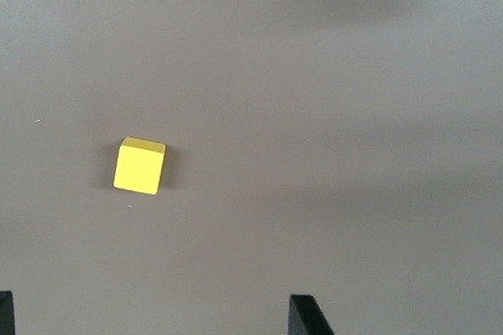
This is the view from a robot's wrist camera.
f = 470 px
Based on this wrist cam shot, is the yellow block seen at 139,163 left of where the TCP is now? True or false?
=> true
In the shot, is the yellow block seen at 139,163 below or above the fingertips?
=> above
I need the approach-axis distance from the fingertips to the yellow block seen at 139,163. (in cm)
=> 36.0 cm
